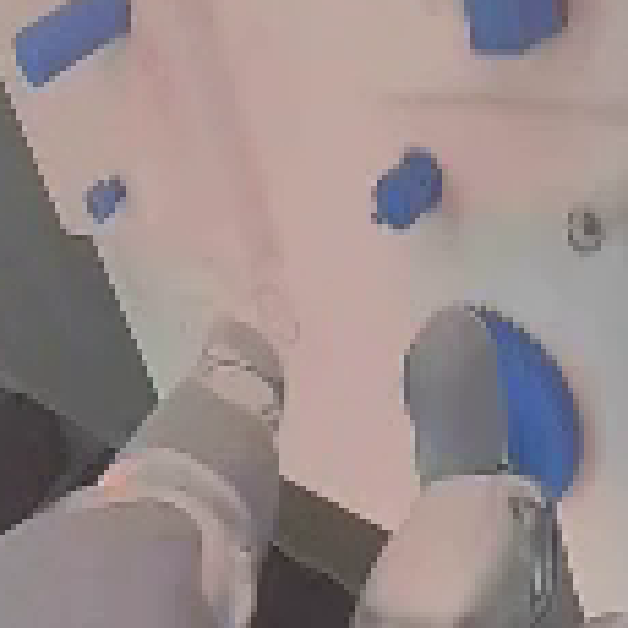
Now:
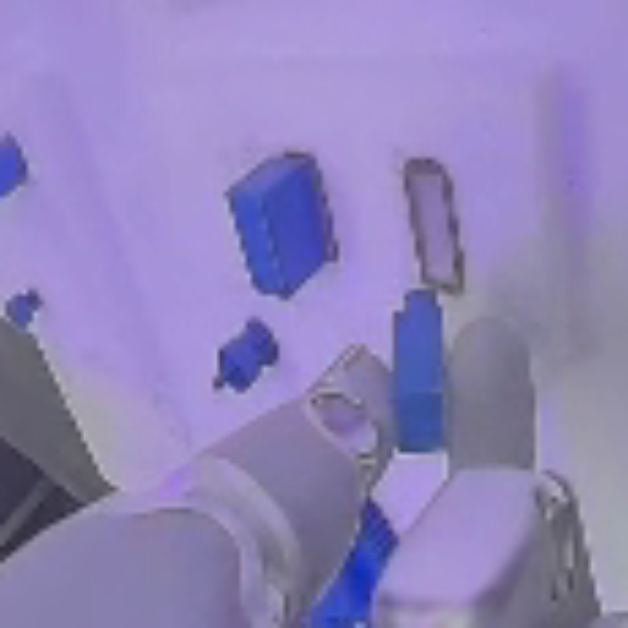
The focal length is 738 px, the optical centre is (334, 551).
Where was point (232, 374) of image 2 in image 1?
[389, 211]
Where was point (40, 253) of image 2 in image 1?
[133, 123]
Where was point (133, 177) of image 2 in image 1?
[268, 3]
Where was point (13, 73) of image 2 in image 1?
out of view
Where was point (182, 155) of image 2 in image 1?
out of view
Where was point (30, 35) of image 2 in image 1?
out of view
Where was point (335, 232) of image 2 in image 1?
out of view
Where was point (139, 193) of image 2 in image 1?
[273, 23]
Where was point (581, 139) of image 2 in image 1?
out of view
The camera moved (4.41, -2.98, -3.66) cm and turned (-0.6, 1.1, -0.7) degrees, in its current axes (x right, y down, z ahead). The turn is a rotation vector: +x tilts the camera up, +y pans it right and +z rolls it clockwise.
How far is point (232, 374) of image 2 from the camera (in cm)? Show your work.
Same point in image 1: (389, 211)
Lens distortion: too large to triangulate
Depth by eye ≈ 22.0 cm
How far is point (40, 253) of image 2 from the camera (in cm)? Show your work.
Same point in image 1: (133, 123)
Lens distortion: too large to triangulate
Depth by eye ≈ 28.1 cm
